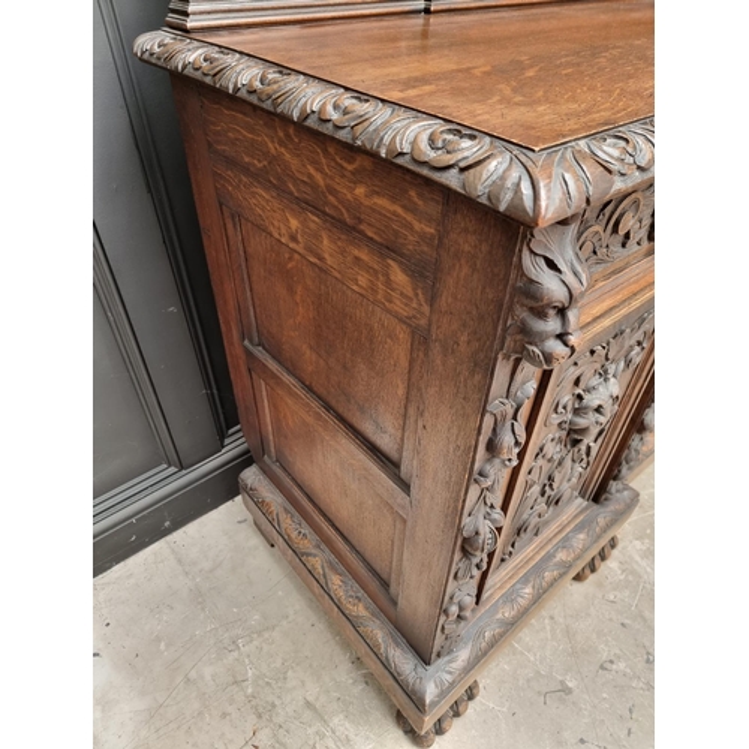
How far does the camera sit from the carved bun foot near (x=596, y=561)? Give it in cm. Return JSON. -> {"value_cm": 114.5}
